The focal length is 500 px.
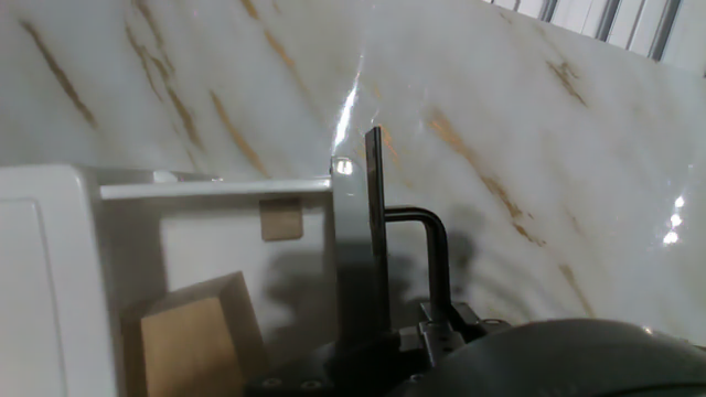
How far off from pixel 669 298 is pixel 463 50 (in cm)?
24.9

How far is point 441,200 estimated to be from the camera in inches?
14.65

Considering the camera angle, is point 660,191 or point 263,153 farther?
point 660,191

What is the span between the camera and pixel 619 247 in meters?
0.385

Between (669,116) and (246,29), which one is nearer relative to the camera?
(246,29)

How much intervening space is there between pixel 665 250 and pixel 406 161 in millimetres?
214

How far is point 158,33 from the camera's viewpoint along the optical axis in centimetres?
35.2

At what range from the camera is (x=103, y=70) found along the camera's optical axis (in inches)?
13.79

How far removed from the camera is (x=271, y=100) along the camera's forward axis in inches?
14.16

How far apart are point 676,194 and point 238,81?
13.46 inches

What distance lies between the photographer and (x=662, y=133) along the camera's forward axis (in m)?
0.383

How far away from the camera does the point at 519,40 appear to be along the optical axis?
0.372m

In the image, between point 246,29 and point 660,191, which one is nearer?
point 246,29

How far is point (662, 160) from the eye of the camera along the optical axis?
384 millimetres

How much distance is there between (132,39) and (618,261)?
39.3 cm

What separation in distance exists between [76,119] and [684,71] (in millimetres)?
450

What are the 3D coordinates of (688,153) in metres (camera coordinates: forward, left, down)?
(0.385, -0.253, -0.036)

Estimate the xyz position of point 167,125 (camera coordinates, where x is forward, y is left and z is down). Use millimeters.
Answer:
(355, 137, -54)

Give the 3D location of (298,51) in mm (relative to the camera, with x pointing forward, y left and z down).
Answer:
(360, 44, -108)

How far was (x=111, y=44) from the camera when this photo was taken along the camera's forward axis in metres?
0.350

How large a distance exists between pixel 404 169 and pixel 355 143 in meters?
0.041
